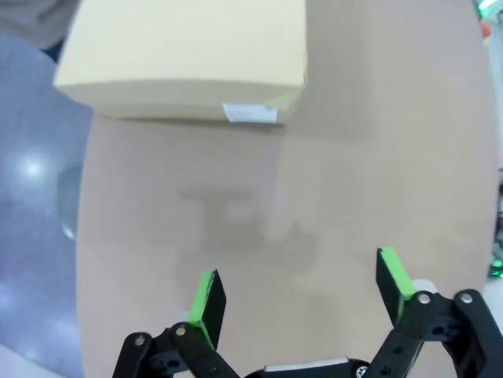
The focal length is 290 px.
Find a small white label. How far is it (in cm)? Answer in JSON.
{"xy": [236, 112], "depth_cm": 27.1}
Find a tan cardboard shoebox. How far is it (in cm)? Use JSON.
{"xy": [198, 59], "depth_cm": 20.2}
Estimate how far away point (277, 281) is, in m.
0.323
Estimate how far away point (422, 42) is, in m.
0.336
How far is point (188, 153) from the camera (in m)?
0.324
